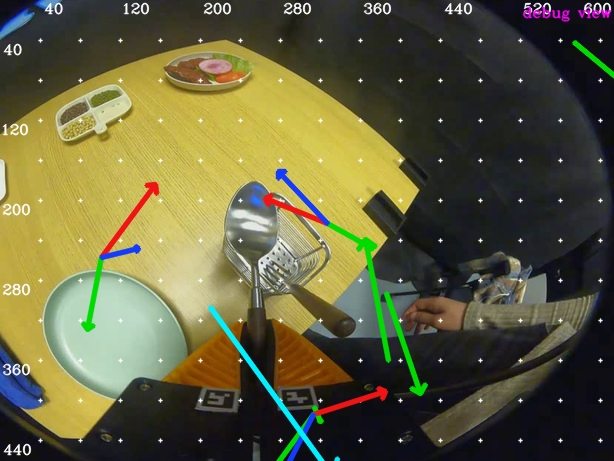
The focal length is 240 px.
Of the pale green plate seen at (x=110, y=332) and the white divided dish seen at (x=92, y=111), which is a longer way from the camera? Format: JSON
{"answer": "white divided dish"}
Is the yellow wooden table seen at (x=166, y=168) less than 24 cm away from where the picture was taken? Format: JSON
{"answer": false}
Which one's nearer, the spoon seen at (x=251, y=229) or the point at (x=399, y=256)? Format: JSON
{"answer": "spoon seen at (x=251, y=229)"}
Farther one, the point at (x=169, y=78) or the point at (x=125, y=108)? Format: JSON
{"answer": "point at (x=169, y=78)"}
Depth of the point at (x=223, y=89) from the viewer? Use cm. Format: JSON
{"answer_cm": 41.4}
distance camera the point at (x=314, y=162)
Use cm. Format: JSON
{"answer_cm": 42.2}
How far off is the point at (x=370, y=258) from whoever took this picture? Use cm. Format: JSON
{"answer_cm": 38.8}
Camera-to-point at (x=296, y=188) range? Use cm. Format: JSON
{"answer_cm": 38.3}
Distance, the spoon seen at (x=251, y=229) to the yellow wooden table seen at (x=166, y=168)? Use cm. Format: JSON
{"answer_cm": 26.9}
